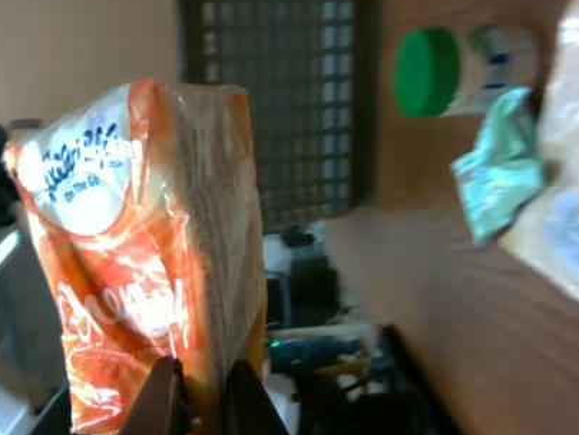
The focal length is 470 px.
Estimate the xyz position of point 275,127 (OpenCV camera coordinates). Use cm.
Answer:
(-2.1, -12.5, 65.1)

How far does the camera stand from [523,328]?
395mm

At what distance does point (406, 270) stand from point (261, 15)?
376mm

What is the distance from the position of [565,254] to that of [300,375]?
0.354 metres

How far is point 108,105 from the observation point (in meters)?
0.083

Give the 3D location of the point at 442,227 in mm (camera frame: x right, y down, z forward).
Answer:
(157, 10, 517)

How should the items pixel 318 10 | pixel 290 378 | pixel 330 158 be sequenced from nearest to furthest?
pixel 290 378 → pixel 318 10 → pixel 330 158

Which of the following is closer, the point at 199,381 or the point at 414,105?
the point at 199,381

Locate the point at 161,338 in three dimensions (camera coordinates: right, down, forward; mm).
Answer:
(-26, 25, 92)

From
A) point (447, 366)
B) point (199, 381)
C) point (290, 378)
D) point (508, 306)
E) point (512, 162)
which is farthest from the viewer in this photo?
point (290, 378)

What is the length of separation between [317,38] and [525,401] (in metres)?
0.473

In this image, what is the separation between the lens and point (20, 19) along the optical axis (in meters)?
1.141

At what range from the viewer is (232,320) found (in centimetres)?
8.6

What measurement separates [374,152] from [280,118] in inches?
6.03

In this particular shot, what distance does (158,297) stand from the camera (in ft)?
0.289

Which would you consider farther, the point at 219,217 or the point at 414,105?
the point at 414,105

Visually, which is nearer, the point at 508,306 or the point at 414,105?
the point at 414,105

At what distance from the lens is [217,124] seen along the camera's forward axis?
9.1cm

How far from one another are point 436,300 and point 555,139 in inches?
10.11

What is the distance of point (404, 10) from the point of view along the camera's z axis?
1.906 ft

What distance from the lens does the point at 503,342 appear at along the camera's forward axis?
0.421 metres

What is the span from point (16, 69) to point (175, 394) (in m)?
1.388

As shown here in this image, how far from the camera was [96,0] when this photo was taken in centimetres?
109.8
